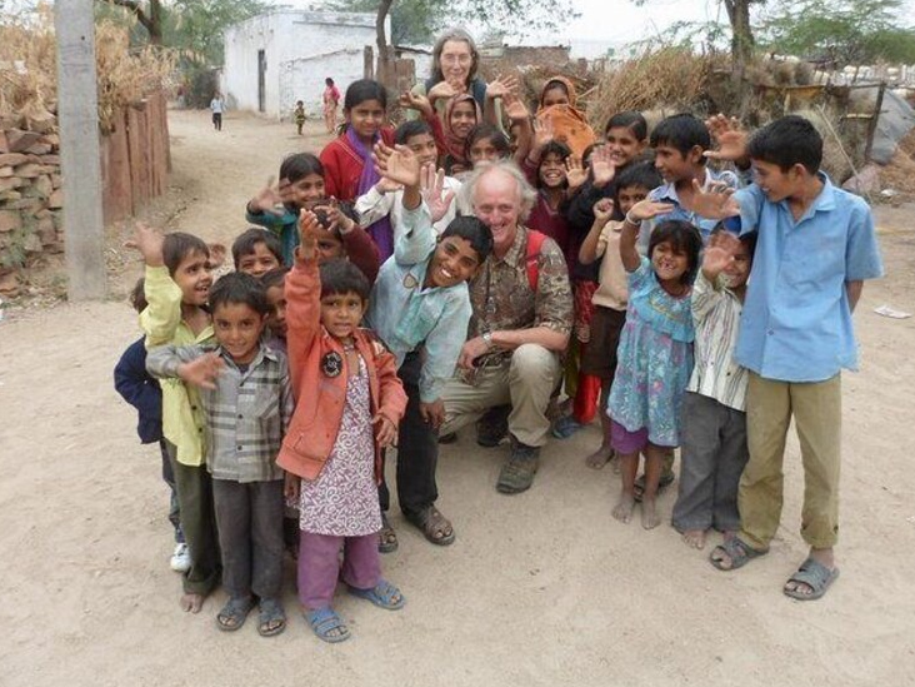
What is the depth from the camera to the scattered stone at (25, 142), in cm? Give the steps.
Edges: (6, 137), (42, 137)
True size across the line of sight ≈ 32.3 cm
Apparent size = 42 - 6 = 36 px
Focal length ≈ 800 px
Distance = focal length * true size / apparent size = 800 * 32.3 / 36 = 717.8 cm
